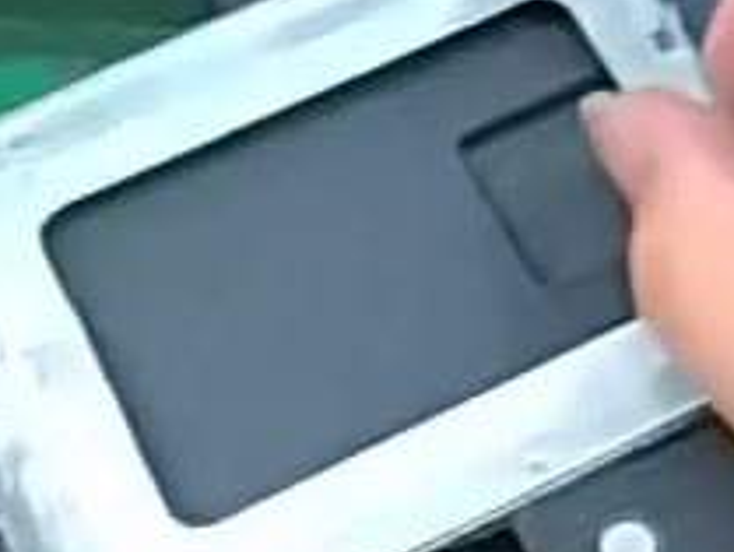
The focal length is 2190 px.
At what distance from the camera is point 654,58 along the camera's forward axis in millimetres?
266

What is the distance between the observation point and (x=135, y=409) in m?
0.251

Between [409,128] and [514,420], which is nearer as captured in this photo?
[514,420]

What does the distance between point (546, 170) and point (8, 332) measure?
67mm

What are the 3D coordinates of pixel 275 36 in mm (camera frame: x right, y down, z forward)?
(-11, -30, 274)

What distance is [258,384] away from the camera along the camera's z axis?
0.253 m

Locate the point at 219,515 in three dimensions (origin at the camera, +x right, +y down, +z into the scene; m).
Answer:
(-0.016, 0.026, 0.244)

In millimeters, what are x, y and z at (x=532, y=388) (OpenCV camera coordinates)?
(19, 13, 247)

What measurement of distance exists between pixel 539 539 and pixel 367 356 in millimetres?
31

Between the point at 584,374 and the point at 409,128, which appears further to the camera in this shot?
the point at 409,128

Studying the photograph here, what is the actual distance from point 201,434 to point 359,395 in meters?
0.018

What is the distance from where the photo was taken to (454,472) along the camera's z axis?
244 millimetres

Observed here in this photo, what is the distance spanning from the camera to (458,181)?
0.269 meters

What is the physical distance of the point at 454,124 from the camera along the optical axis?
0.895 feet

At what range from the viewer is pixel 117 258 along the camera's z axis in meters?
0.263

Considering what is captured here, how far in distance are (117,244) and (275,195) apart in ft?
0.065

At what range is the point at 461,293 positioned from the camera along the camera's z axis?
259 mm

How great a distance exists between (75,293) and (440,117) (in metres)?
0.050

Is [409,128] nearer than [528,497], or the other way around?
[528,497]

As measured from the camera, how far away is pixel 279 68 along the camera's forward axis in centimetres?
27.4

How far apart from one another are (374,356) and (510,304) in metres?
0.017
